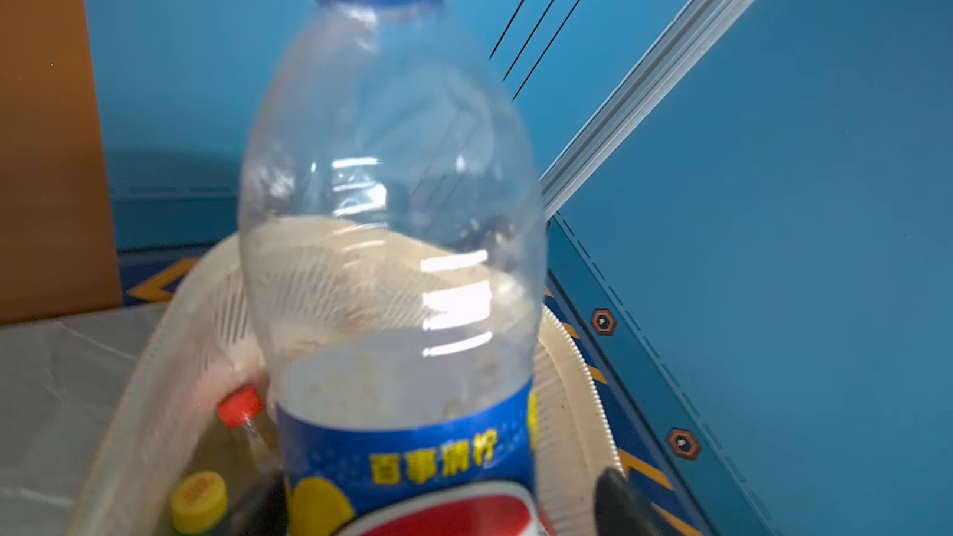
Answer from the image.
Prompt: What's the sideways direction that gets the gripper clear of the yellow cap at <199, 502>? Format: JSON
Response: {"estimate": "right"}

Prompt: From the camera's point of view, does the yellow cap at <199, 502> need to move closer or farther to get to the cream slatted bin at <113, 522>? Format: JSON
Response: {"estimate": "closer"}

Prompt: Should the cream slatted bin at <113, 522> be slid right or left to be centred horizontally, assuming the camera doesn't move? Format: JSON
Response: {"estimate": "right"}

